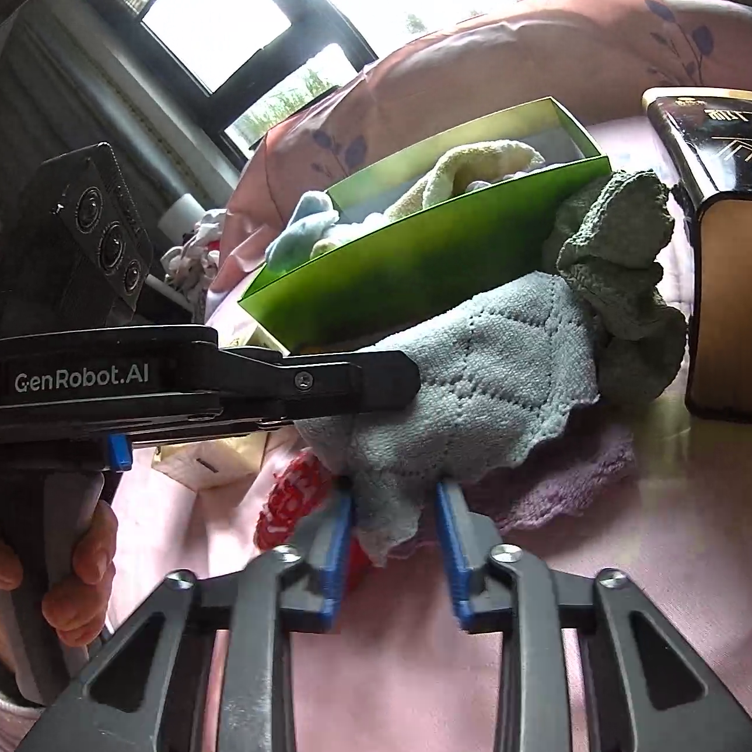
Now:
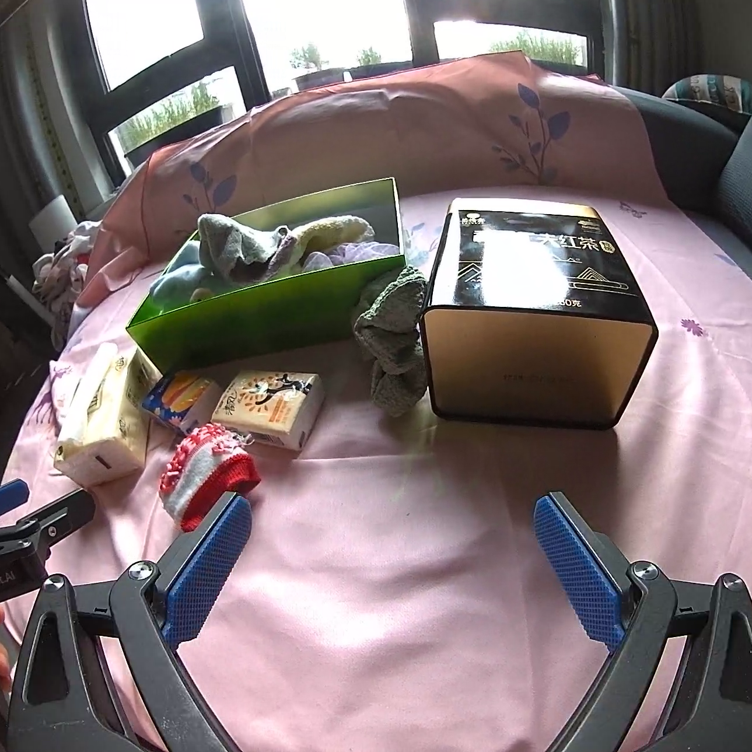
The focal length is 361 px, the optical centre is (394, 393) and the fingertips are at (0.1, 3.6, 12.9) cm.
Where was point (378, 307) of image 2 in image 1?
[597, 222]
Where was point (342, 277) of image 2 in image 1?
[522, 193]
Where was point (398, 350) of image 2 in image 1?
[637, 296]
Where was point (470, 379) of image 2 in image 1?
out of view
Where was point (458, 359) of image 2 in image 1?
[742, 305]
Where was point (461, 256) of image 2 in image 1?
[710, 135]
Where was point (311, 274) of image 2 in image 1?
[478, 193]
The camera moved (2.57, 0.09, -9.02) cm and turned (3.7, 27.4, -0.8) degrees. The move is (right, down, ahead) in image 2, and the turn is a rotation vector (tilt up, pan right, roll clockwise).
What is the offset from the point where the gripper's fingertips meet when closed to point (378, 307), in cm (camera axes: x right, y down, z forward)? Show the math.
In image 1: (597, 222)
Lens distortion: too large to triangulate
Estimated depth: about 21.2 cm
Right of the camera: about -0.9 cm
Down from the camera: about -5.2 cm
From the fingertips = (right, down, depth) - fingertips = (-0.9, -5.2, 21.2) - (0.1, 3.6, 12.9) = (-1.0, -8.8, 8.3) cm
Would closing now pinch that exact spot? no
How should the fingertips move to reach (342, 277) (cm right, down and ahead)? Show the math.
In image 1: (522, 193)
Lens distortion: too large to triangulate
Estimated depth: about 25.2 cm
Right of the camera: about -3.8 cm
Down from the camera: about -8.5 cm
From the fingertips = (right, down, depth) - fingertips = (-3.8, -8.5, 25.2) - (0.1, 3.6, 12.9) = (-3.9, -12.1, 12.3) cm
Would closing now pinch that exact spot? no
